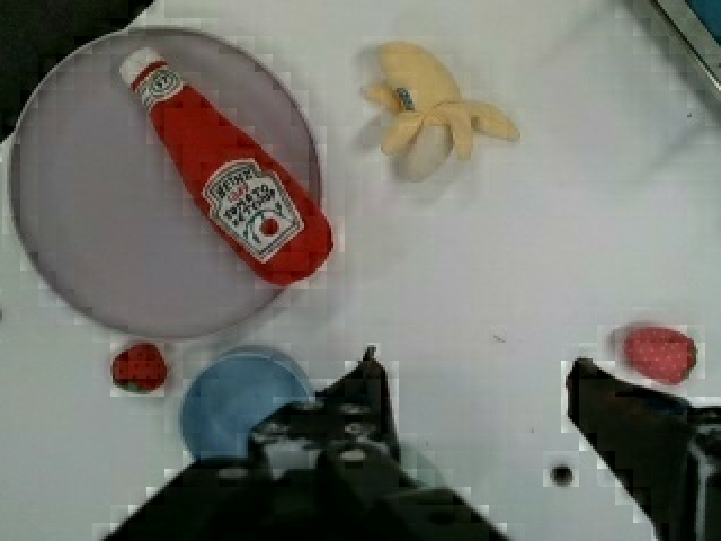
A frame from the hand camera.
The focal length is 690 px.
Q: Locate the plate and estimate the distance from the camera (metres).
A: <70, 226>, 0.550 m
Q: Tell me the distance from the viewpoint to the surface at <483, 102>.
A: 0.582 m
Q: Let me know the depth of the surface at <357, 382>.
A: 0.147 m
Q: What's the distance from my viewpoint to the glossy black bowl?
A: can't see any glossy black bowl
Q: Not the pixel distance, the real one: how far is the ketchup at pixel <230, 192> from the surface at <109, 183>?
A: 0.117 m
